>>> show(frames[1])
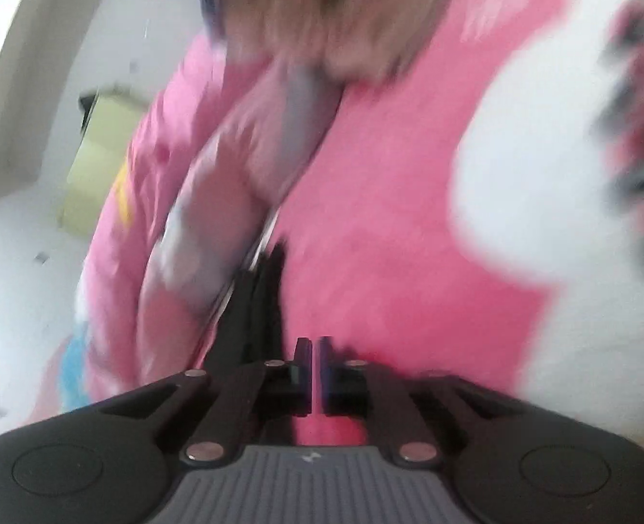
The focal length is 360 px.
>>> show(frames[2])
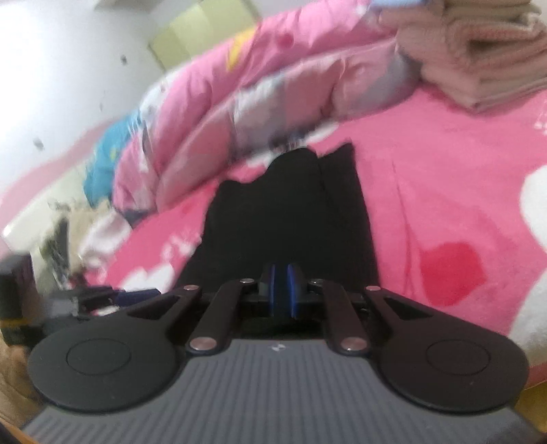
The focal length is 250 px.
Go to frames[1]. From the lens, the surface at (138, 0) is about seventy-six inches away.
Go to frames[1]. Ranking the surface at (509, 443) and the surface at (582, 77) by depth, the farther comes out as the surface at (582, 77).
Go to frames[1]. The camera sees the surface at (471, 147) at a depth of five inches.
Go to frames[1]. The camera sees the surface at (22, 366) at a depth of fifty inches.
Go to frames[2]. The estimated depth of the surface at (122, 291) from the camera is ten inches.
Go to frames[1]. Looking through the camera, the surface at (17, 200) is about eighty-two inches away.
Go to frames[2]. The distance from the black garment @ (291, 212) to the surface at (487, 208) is eight inches.
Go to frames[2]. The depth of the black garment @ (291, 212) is eleven inches.
